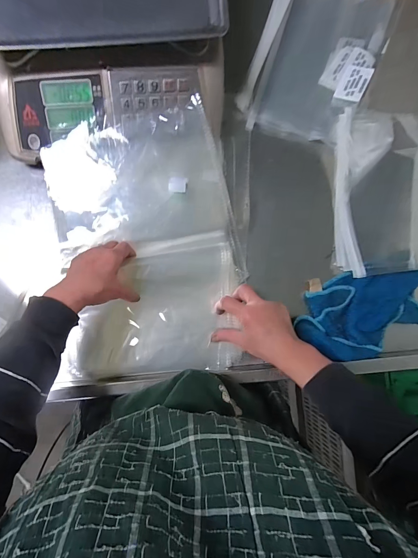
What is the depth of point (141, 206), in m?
0.42
